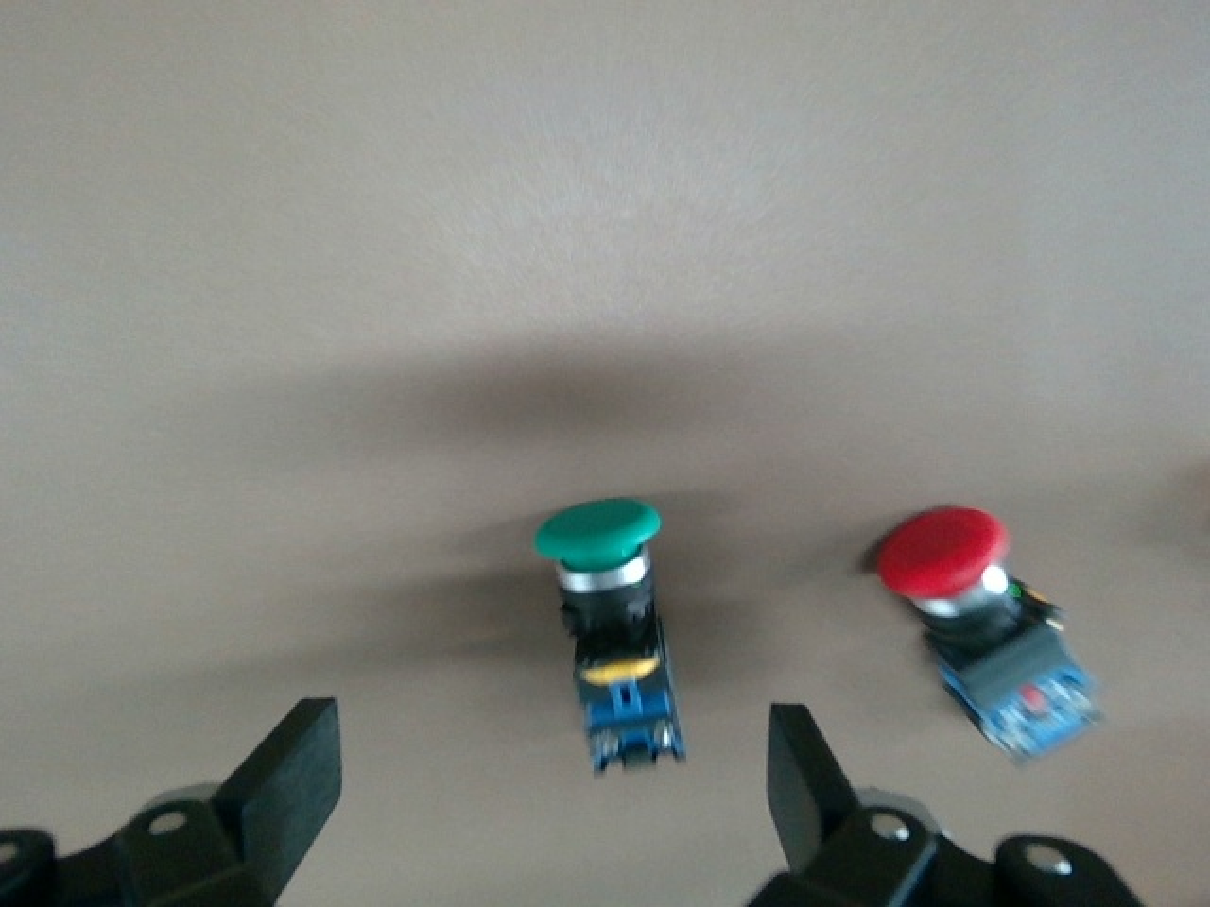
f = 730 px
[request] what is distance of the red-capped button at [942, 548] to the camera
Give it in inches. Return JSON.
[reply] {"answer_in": 8.9}
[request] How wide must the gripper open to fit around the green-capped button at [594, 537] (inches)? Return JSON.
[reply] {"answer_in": 1.5}
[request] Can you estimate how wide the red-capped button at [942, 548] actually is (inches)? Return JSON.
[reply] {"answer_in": 1.5}
